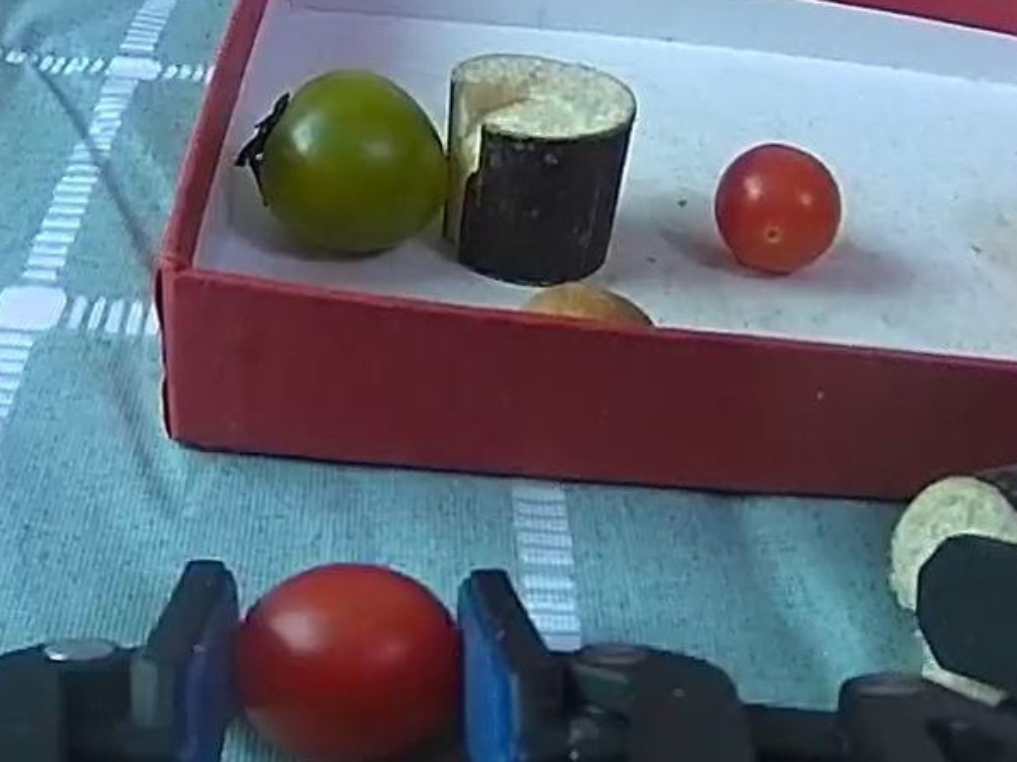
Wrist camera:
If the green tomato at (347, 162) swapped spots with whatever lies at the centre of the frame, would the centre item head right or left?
left
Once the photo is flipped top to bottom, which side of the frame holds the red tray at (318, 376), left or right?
left
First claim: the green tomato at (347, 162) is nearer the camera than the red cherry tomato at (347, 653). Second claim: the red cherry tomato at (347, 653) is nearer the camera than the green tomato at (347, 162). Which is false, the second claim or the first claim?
the first claim
